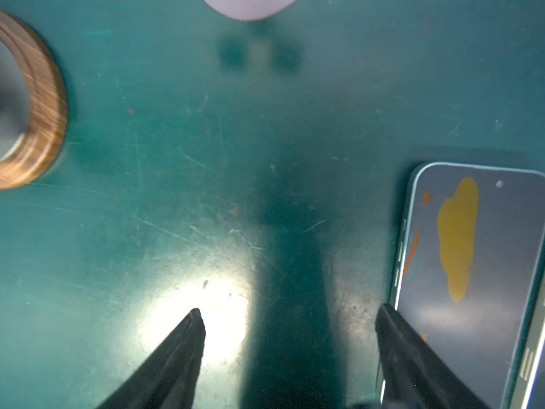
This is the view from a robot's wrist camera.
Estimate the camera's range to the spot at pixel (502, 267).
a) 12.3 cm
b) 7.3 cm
a) 12.3 cm
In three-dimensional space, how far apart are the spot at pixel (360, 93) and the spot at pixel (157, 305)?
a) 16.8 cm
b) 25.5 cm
a) 16.8 cm
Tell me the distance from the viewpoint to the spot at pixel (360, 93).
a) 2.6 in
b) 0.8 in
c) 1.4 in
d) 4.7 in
d) 4.7 in
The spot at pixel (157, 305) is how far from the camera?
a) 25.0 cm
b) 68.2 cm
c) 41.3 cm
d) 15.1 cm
d) 15.1 cm
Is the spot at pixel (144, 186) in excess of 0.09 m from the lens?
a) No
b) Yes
b) Yes
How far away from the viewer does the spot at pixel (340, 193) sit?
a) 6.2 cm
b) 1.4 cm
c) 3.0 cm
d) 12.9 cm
d) 12.9 cm
